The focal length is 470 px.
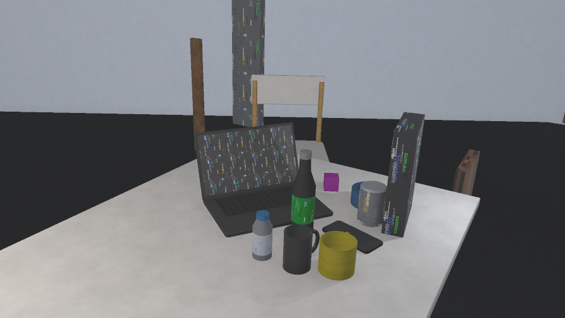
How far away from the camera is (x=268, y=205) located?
4.478 feet

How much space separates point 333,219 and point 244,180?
305 millimetres

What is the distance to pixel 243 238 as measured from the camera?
1.22 m

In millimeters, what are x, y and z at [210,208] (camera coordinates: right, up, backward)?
(-204, -141, -1336)

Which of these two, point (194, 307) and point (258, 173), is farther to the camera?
point (258, 173)

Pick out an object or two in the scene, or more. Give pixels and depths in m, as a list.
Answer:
- box (402,173): 1.182 m
- bottle (304,192): 1.177 m
- phone (362,236): 1.224 m
- can (371,203): 1.260 m

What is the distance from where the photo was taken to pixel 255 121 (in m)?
2.73

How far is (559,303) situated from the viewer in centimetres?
218.2

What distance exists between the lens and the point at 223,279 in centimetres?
105.0

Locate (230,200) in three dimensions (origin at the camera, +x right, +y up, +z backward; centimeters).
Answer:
(-15.4, -12.2, -138.5)

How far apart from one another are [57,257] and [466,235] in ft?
7.55

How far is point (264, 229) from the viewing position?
109.4 cm

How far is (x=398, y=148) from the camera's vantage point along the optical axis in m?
1.16

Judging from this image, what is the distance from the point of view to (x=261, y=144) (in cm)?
146.4

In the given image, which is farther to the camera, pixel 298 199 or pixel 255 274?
pixel 298 199

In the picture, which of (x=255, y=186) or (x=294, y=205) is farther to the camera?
(x=255, y=186)

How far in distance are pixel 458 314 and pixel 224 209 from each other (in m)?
1.33

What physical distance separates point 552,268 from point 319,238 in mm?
1906
